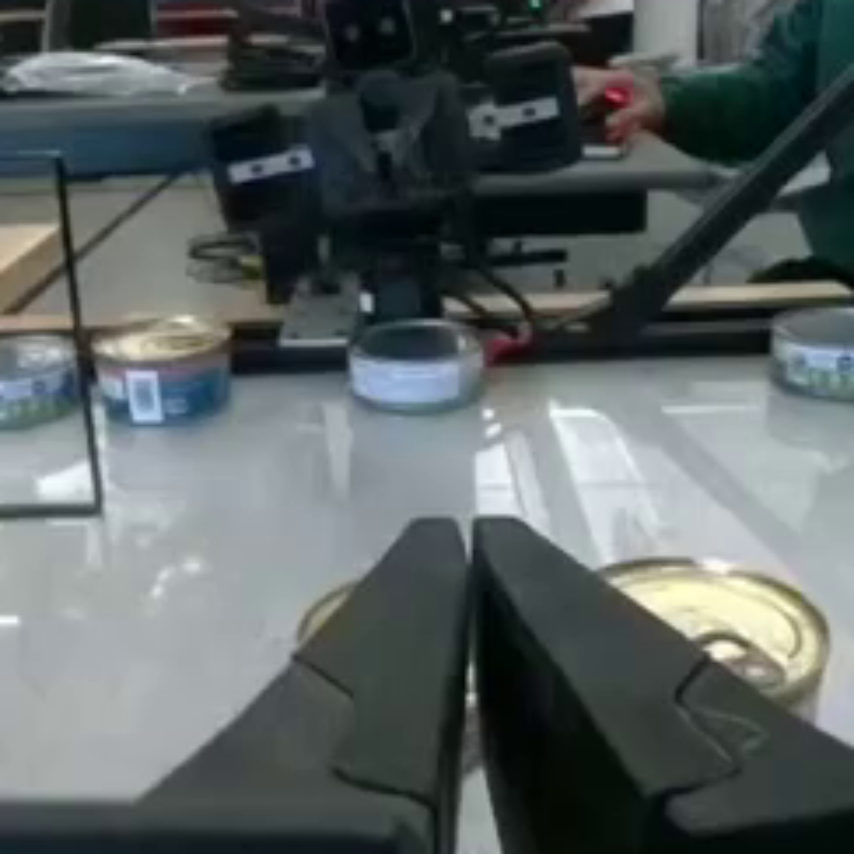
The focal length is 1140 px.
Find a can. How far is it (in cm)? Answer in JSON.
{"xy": [162, 358], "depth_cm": 67.7}
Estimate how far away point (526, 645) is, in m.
0.080
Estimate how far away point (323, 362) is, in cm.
76.2
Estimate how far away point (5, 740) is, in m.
0.400
